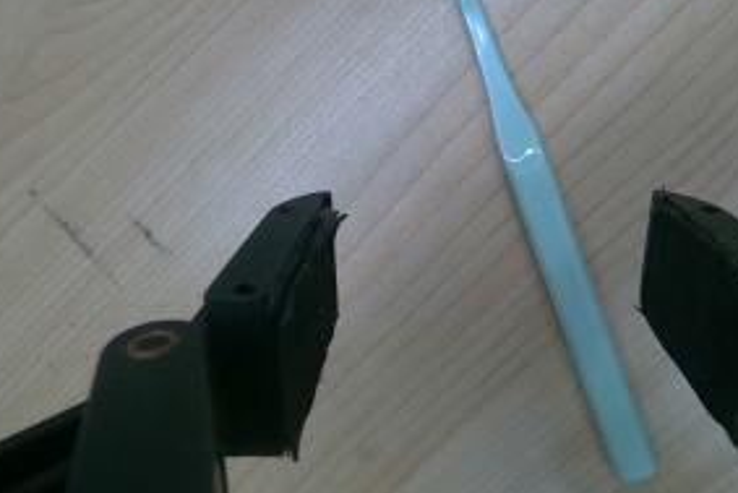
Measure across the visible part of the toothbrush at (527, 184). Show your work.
True size ~ 1.2 cm
Edges: (512, 190), (554, 175)
Size in pixels = sqrt((554 - 512)**2 + (190 - 175)**2) = 45 px
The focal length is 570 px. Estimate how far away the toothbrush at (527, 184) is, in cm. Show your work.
Distance from the camera = focal length * true size / size in pixels = 570 * 1.2 / 45 = 15.2 cm
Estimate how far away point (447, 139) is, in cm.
16.7
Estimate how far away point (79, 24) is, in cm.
17.5
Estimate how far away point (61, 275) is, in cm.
19.0
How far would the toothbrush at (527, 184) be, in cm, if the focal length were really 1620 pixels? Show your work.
Distance from the camera = focal length * true size / size in pixels = 1620 * 1.2 / 45 = 43.2 cm
